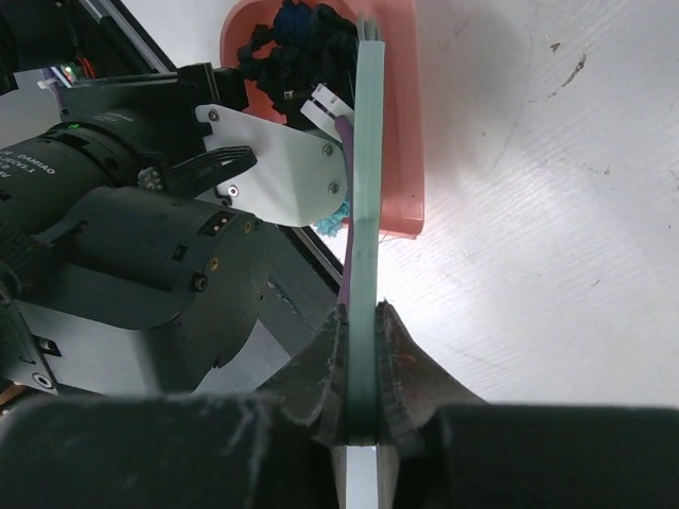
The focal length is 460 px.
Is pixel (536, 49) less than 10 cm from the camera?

nope

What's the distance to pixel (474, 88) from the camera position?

26.4 cm

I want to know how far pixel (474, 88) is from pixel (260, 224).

16.3 cm

